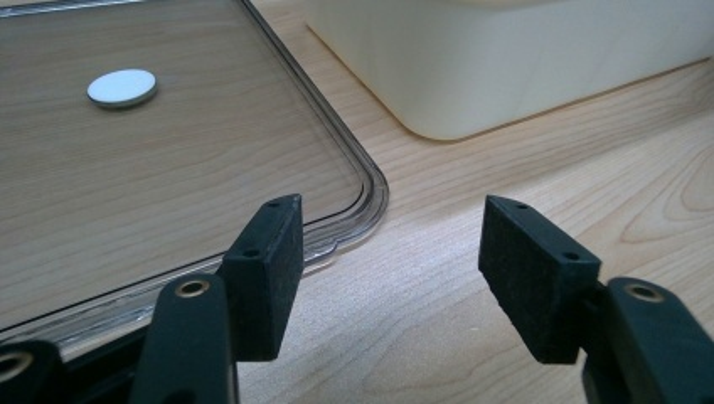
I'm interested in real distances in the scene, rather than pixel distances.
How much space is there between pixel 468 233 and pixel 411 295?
1.62 inches

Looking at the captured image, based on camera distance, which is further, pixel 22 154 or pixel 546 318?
pixel 22 154

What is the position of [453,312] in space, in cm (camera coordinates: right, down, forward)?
(3.5, 4.0, 13.3)

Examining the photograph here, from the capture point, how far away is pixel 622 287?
6.5 cm

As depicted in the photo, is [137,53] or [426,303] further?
[137,53]

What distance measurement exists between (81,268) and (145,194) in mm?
40

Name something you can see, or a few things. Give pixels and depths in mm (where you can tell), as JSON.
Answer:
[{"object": "small white disc", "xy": [123, 88], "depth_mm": 207}, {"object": "clear plastic lid", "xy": [169, 194]}]

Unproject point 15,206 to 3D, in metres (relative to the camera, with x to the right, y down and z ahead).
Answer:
(-0.146, 0.002, 0.155)

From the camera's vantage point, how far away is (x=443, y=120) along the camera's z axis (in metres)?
0.182

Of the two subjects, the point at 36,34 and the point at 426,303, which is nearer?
the point at 426,303

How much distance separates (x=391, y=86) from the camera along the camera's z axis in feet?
0.639

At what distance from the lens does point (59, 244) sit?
0.143m

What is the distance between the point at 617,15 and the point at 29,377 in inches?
9.56

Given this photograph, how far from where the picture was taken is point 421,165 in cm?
18.5

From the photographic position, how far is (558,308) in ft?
0.229

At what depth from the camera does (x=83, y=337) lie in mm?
120

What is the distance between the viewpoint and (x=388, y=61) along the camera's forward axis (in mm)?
188

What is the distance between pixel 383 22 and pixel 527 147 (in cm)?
10.1
